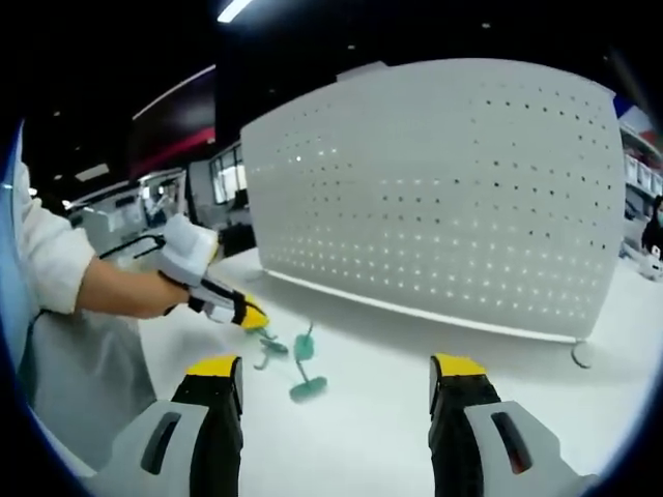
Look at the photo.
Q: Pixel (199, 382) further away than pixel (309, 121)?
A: no
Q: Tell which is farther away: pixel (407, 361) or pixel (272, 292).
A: pixel (272, 292)
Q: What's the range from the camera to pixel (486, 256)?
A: 23.2 centimetres
